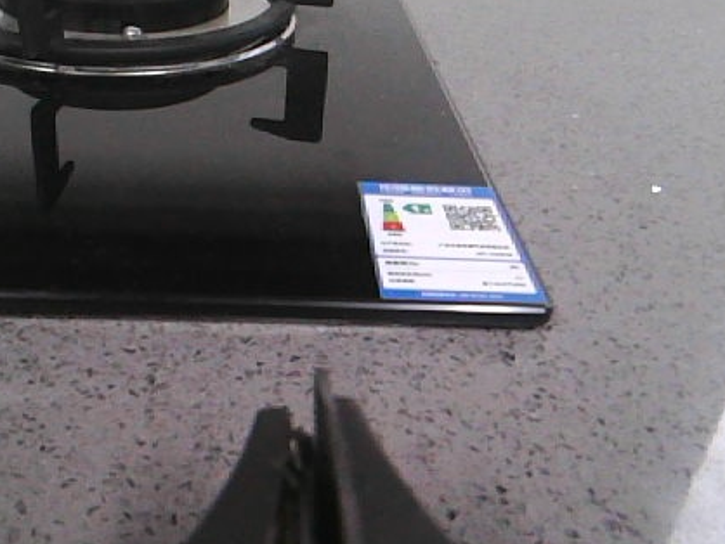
Query: The spot at pixel [574, 529] is how far from the camera, in m? Leave out the unit.
Result: 0.183
Query: The spot at pixel [595, 347] is how far from the camera, in m? Leave out the unit.
Result: 0.236
Query: The spot at pixel [207, 342] is how far from the camera, in m? Leave out the unit.
Result: 0.216
Query: The spot at pixel [111, 361] is how far from the camera, in m? Leave out the unit.
Result: 0.206
Query: The spot at pixel [179, 77] is how far from the camera, in m? Leave out the unit.
Result: 0.349
Query: The spot at pixel [462, 304] is how far from the camera, in m? Leave out the unit.
Result: 0.233
